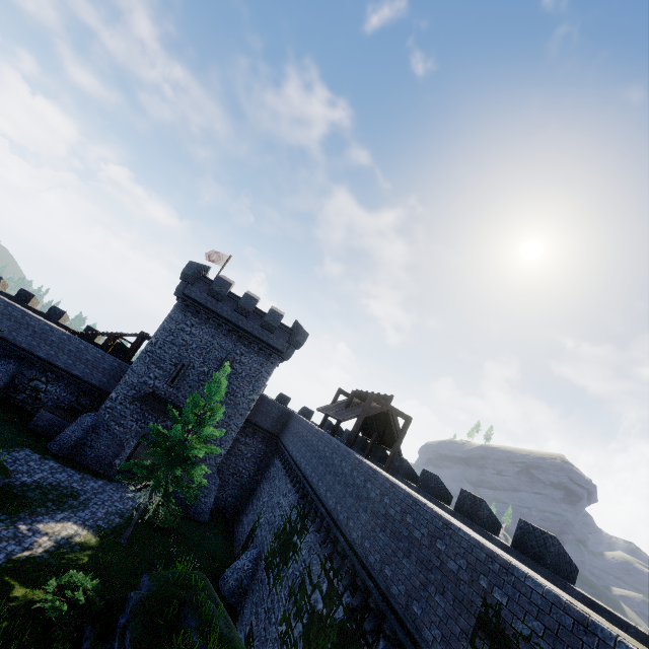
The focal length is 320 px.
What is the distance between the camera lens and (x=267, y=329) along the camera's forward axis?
27812 millimetres

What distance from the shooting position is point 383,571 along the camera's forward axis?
369 inches

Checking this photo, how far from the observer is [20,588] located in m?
12.1

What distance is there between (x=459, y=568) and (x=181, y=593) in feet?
37.6

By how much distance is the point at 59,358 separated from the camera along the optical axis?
26781 millimetres

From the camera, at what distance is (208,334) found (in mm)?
27234

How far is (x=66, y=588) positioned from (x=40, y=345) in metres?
21.5

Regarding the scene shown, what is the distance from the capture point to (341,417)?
19469 millimetres

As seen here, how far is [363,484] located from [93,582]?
433 inches

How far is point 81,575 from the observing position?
12875 mm

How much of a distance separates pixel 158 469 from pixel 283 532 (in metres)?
7.78

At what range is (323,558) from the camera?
1338cm

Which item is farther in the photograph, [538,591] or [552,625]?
[538,591]

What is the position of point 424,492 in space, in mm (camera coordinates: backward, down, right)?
(-15500, 8016, 4771)

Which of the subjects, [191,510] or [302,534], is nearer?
[302,534]

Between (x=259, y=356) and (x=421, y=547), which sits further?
(x=259, y=356)

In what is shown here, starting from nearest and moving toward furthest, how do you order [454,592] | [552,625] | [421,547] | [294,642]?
[552,625] < [454,592] < [421,547] < [294,642]

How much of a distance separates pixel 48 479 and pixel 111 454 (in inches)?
187

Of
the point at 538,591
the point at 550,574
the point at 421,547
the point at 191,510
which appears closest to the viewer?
the point at 538,591

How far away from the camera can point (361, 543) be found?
36.0ft

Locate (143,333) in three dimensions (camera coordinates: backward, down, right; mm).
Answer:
(-29609, 786, -16516)

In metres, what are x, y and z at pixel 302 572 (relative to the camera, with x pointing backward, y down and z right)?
(-14.22, 10.86, -0.96)

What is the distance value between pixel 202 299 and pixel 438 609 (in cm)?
2494
